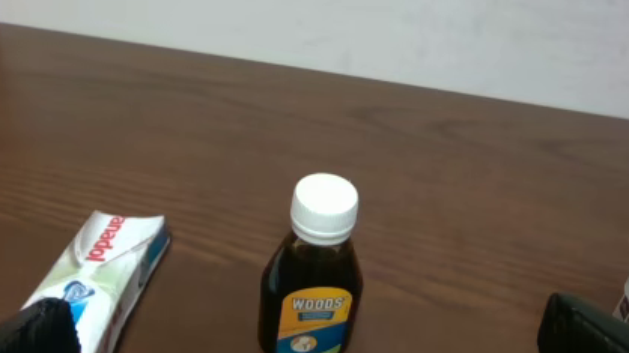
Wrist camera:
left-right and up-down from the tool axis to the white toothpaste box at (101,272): left 11.0 cm, down 11.0 cm
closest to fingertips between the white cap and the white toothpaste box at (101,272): the white cap
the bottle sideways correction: right 0.7 cm
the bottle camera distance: 23.2 cm
